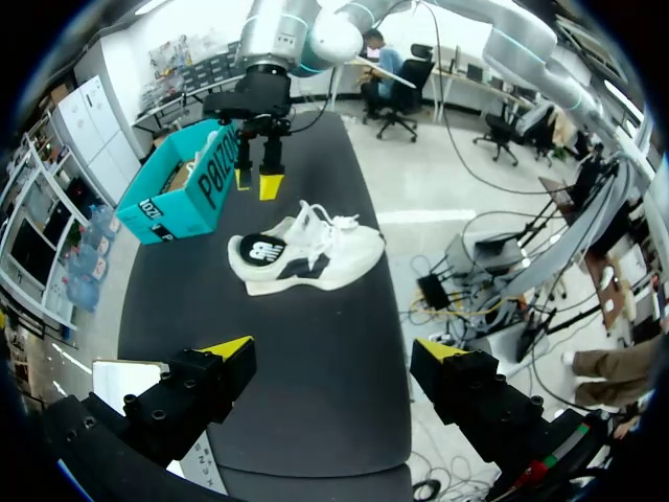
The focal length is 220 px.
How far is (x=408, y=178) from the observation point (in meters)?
1.715

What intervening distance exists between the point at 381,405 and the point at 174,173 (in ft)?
3.134

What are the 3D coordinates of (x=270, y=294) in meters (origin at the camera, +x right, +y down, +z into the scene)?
(-0.127, 0.074, 0.417)

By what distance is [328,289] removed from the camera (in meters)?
0.415

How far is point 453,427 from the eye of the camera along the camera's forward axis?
0.781 metres

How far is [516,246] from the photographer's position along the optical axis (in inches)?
37.10

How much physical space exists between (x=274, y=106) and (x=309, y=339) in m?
0.371

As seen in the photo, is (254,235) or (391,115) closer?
(254,235)

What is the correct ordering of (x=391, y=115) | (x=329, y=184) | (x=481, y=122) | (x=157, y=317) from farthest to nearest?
(x=481, y=122) → (x=391, y=115) → (x=329, y=184) → (x=157, y=317)

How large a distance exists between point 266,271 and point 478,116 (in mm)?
4510

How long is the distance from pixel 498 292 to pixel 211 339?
1.122 m

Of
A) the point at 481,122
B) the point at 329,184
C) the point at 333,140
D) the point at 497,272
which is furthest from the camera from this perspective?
the point at 481,122

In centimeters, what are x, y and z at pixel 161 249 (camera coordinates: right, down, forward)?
(-48.7, -2.0, 48.0)

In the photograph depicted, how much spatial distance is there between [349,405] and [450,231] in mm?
1435

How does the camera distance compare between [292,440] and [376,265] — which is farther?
[376,265]

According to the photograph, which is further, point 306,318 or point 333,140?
point 333,140

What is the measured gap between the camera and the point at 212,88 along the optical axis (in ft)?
6.947

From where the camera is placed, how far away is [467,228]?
144.5cm

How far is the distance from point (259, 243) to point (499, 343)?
3.280ft

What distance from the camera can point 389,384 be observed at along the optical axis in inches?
12.90

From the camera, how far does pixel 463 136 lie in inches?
87.72

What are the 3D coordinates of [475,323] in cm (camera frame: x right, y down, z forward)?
(70.8, 33.8, 91.8)

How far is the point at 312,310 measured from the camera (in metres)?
0.401
